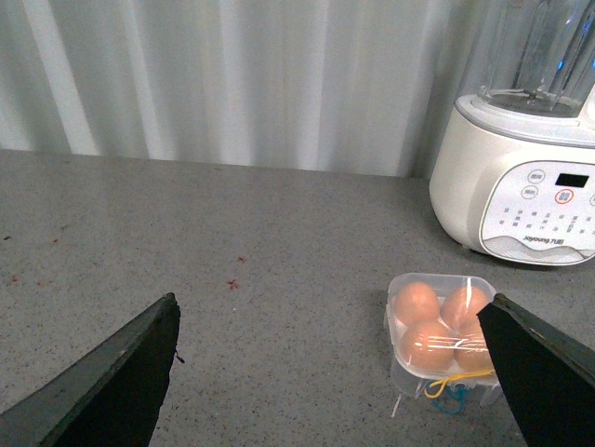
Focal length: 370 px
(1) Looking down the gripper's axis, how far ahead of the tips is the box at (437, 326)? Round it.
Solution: Looks like 15 cm.
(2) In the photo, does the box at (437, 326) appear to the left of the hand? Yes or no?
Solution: no
